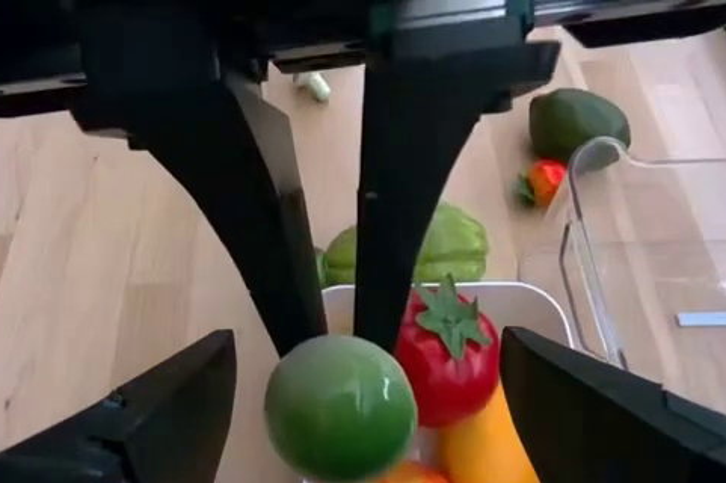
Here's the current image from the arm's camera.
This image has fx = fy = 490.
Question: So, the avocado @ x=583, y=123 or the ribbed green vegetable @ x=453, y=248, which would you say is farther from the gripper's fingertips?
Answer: The avocado

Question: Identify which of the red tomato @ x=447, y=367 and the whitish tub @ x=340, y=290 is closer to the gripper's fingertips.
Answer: The red tomato

